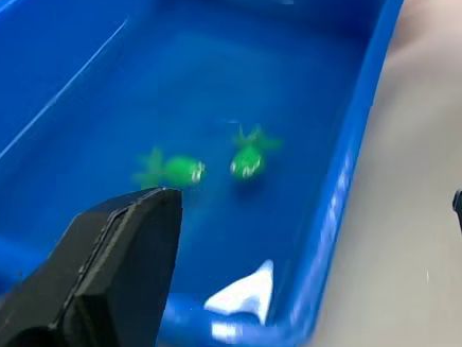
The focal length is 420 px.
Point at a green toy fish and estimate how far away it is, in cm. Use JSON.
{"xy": [183, 172], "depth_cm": 22.3}
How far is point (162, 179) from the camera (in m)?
0.223
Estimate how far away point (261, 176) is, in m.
0.230
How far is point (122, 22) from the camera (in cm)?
27.5
